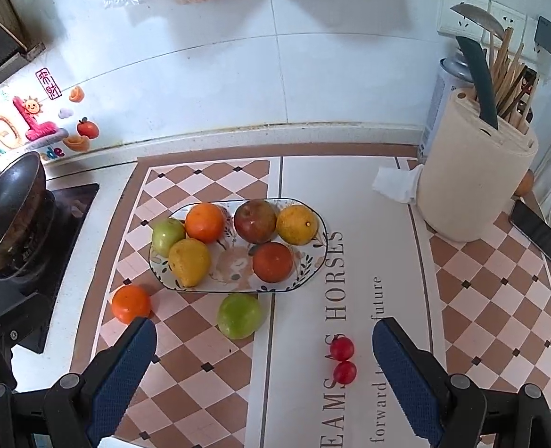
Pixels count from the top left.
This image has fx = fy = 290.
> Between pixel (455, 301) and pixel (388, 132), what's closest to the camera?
pixel (455, 301)
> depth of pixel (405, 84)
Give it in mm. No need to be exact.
about 443mm
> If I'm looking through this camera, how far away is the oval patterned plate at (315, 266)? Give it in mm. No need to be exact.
about 399mm
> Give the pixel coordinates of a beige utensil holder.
(475, 184)
